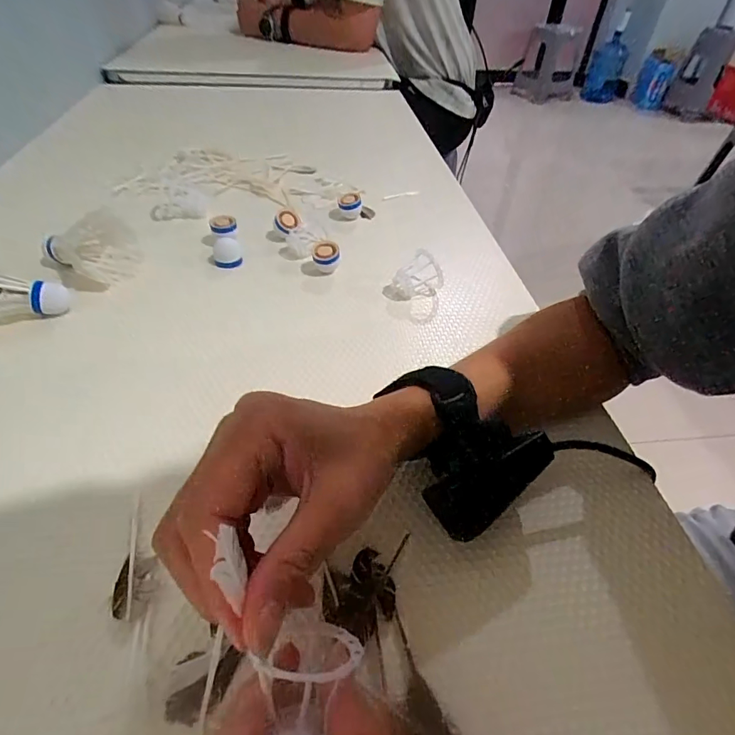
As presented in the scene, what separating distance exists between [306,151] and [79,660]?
3.955 ft

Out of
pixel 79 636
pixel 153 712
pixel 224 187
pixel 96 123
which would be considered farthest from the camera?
pixel 96 123

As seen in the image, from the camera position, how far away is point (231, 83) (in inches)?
36.08

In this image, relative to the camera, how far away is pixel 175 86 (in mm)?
881

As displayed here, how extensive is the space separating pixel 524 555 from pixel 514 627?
3.8 cm

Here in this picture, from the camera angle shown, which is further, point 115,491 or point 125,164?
point 125,164

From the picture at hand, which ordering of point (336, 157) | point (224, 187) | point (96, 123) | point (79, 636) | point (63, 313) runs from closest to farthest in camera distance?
point (79, 636) → point (63, 313) → point (224, 187) → point (96, 123) → point (336, 157)

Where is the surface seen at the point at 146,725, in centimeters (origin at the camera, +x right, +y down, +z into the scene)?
(-9.2, 14.9, 18.3)

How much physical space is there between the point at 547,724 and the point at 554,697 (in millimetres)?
11

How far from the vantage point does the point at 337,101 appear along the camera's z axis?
3.319ft

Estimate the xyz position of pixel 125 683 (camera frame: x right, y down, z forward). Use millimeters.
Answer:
(-106, 139, 193)

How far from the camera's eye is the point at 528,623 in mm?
219

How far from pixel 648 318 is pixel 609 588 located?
0.507 feet

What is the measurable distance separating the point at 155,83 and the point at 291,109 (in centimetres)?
28.4

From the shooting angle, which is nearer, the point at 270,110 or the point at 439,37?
the point at 270,110

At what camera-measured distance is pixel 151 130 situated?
99.1 cm

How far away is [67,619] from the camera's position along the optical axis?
0.696 feet

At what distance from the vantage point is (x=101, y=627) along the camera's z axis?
0.689ft

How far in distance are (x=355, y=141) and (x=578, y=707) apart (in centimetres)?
128.2

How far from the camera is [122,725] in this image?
182mm

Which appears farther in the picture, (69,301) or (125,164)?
(125,164)

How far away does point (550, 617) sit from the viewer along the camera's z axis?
22.1 centimetres

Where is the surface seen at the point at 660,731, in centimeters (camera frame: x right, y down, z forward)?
(12.7, 15.7, 19.0)
